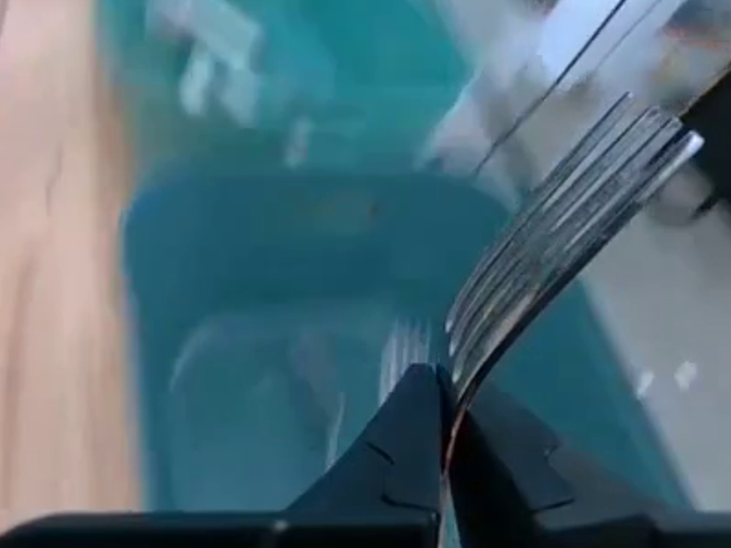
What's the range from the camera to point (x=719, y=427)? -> 1551 mm.
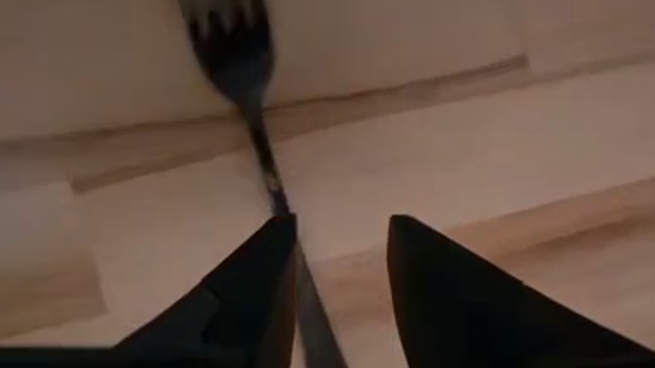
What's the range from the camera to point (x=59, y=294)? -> 173 mm.
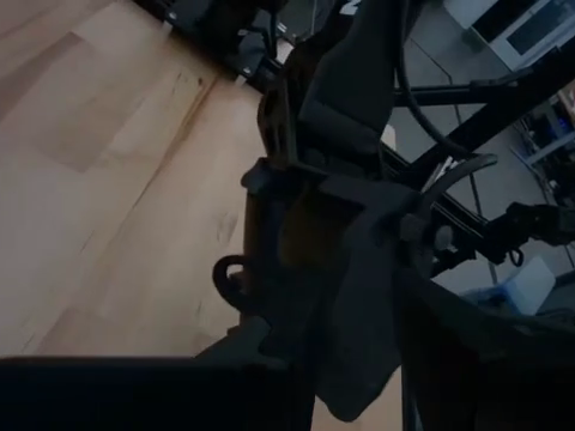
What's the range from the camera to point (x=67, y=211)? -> 319 mm.
